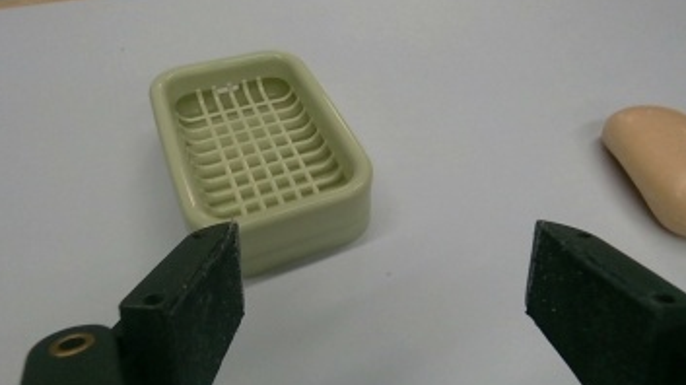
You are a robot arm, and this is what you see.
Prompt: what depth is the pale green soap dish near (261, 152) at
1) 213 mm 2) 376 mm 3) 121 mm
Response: 1)

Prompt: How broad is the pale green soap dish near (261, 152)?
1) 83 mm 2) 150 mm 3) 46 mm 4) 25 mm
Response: 1)

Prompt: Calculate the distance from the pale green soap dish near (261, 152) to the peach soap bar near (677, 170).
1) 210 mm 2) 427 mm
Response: 1)

